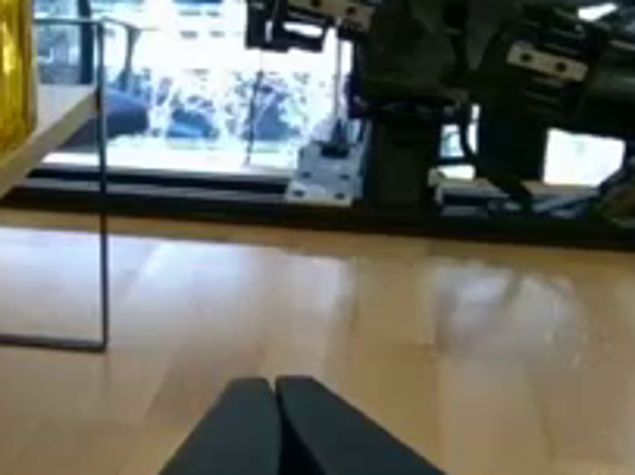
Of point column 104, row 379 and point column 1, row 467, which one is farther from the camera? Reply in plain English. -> Between point column 1, row 467 and point column 104, row 379, the one lying at greater depth is point column 104, row 379.
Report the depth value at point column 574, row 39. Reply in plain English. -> In this image, the depth of point column 574, row 39 is roughly 23.9 inches.
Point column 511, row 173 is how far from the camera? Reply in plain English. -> The estimated depth of point column 511, row 173 from the camera is 30.3 inches.
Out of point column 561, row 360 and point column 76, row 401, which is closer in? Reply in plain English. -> Of point column 561, row 360 and point column 76, row 401, the camera is closer to point column 76, row 401.
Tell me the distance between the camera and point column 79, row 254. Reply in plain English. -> The scene depth at point column 79, row 254 is 27.0 inches.
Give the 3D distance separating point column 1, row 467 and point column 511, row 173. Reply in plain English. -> Going straight from point column 1, row 467 to point column 511, row 173 covers 18.1 inches.
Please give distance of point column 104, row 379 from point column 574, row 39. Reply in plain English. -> The direct distance between point column 104, row 379 and point column 574, row 39 works out to 13.0 inches.
